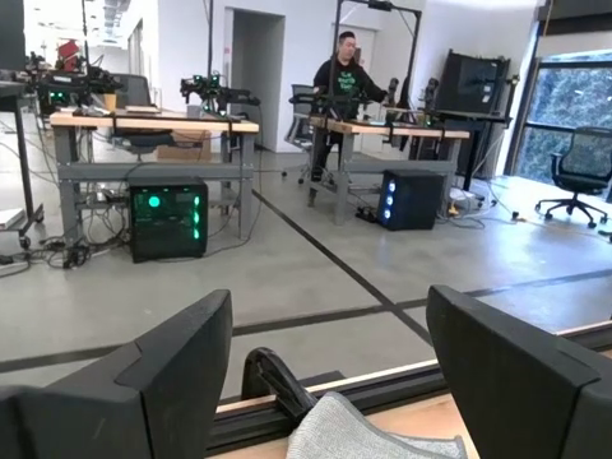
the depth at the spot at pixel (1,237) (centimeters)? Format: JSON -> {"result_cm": 260.5}
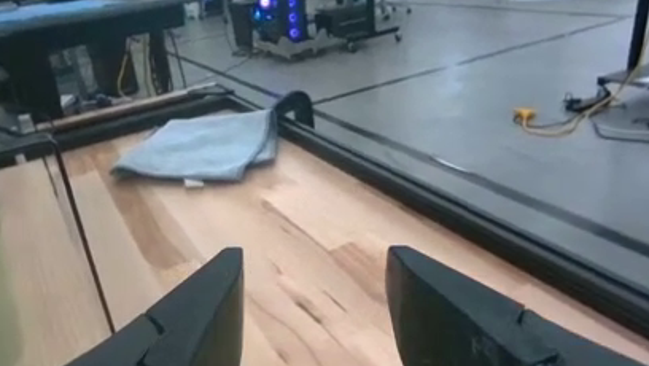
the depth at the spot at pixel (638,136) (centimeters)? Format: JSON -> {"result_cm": 266.9}
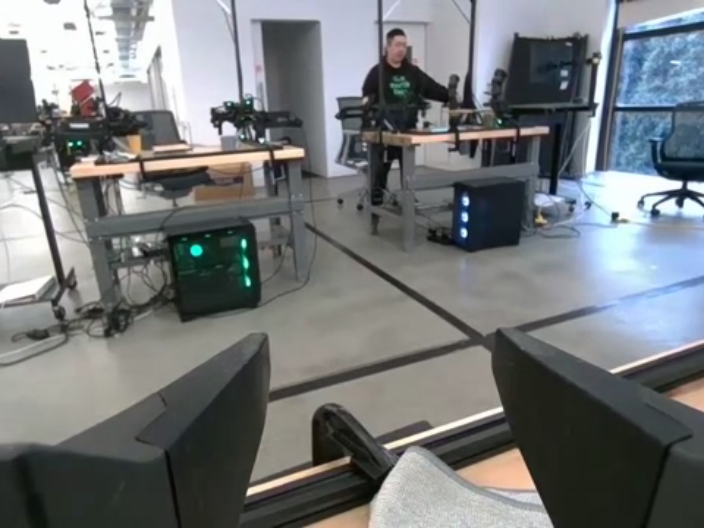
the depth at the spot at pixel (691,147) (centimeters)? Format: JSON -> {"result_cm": 396.2}
